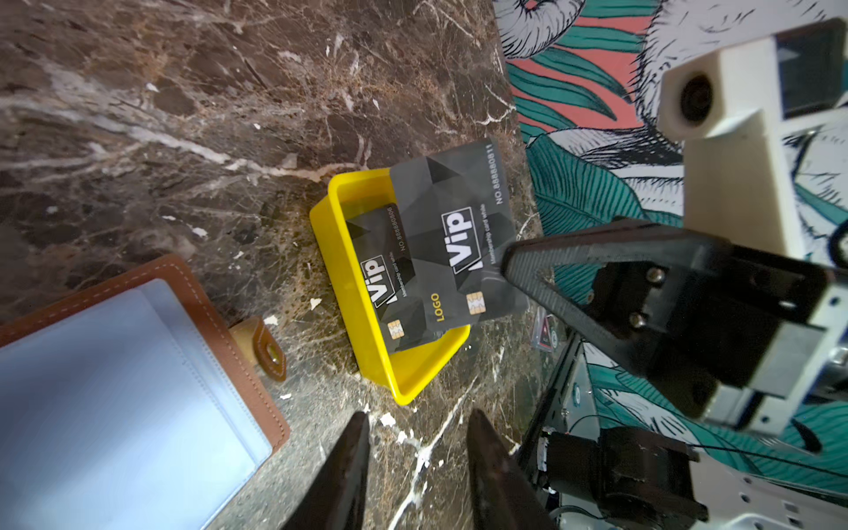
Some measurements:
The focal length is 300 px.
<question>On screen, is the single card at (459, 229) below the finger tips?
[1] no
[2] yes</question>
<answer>[1]</answer>
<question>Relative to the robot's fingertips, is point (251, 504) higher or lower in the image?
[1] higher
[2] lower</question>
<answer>[2]</answer>
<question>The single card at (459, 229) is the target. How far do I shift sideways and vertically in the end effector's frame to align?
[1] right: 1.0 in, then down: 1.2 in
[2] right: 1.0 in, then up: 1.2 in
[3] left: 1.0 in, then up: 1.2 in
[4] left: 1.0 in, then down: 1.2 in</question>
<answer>[2]</answer>
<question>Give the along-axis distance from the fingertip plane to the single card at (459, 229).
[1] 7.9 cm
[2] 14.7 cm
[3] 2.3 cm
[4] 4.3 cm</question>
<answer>[1]</answer>
